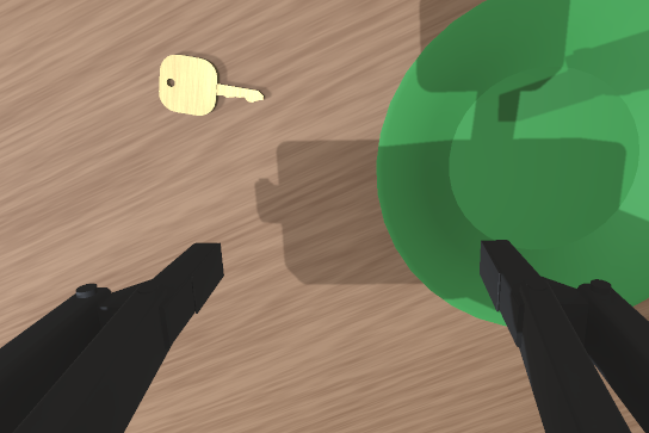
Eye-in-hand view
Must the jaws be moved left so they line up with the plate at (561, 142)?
no
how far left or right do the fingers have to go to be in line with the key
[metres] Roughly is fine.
0.08m to the left
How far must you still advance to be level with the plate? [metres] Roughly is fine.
0.09m
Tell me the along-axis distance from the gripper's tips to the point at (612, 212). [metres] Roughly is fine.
0.09m
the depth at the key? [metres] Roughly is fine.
0.22m
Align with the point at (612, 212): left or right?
right
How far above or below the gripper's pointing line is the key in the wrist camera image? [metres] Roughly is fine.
0.05m up
